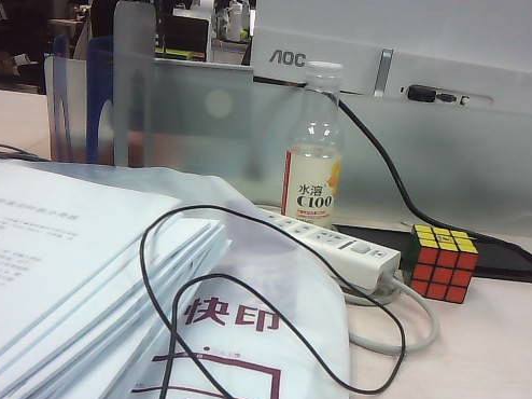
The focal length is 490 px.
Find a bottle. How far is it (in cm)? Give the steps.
Pixel: (313, 150)
Opposite edges: (287, 140), (340, 146)
Size in the image = √((340 - 287)² + (146 - 140)²) = 53 px
Real size ≈ 6.0 cm
Distance = focal length · real size / size in the image = 490 · 6.0 / 53 = 55.5 cm
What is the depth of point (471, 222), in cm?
70.3
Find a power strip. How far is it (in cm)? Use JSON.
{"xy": [362, 261], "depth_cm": 46.6}
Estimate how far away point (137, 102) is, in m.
0.556
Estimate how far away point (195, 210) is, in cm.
43.9
